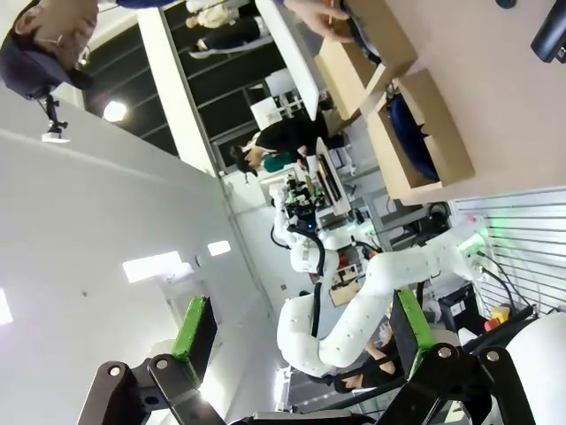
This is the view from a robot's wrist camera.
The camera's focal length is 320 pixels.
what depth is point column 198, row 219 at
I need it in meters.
Around 4.36 meters
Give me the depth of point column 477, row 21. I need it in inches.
Around 14 inches
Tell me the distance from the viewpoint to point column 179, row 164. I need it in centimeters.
Around 446 centimeters
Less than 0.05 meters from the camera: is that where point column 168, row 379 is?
No
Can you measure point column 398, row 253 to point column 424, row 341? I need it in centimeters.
Around 87 centimeters
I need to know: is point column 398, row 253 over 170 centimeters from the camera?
No
